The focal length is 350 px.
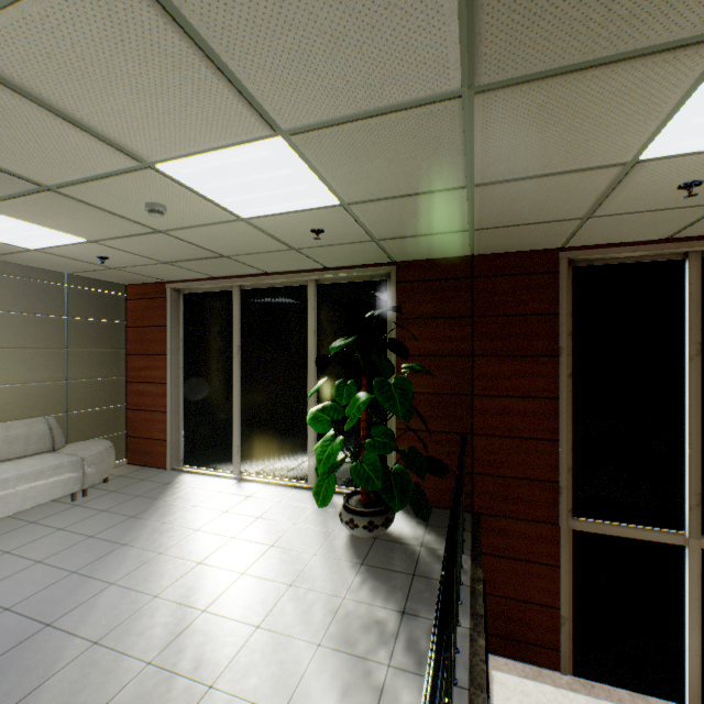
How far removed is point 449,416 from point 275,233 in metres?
3.07

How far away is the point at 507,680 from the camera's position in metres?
4.08

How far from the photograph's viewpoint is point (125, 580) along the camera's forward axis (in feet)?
10.4

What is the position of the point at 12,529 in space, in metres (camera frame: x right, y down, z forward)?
(-3.93, 2.06, 4.08)

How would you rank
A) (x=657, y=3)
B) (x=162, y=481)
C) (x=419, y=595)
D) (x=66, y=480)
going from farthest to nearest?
(x=162, y=481) → (x=66, y=480) → (x=419, y=595) → (x=657, y=3)

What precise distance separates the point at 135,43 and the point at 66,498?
575 centimetres

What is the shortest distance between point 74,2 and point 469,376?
173 inches

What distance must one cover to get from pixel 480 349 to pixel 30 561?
17.5 ft

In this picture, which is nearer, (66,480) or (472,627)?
(472,627)

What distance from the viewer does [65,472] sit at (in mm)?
4699

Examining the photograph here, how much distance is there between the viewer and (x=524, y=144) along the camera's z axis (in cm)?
209

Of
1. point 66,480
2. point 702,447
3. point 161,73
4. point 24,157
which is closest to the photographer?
point 161,73

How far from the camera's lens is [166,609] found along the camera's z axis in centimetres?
281

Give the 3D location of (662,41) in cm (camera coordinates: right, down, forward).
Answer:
(123, -123, 140)

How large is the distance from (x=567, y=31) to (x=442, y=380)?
3.66 m

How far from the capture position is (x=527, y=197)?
111 inches

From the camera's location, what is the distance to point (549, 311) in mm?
4219

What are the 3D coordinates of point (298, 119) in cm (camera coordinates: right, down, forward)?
(-28, -123, 187)

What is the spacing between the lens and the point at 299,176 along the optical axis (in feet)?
8.11

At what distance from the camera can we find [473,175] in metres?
2.48

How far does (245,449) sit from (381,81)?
544 cm

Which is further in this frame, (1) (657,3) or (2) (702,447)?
(2) (702,447)

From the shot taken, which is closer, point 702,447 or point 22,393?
point 702,447
